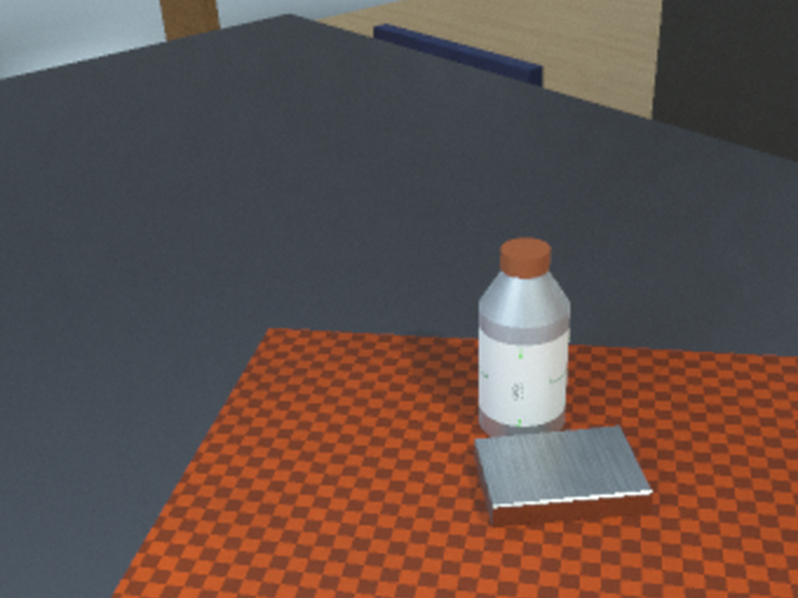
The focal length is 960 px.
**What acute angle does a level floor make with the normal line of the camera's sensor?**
About 29 deg

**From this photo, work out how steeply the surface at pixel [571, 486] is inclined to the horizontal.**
About 1 deg

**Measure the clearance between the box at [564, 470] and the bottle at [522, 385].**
About 1.1 cm

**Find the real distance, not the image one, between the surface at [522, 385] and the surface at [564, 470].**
About 6.1 cm

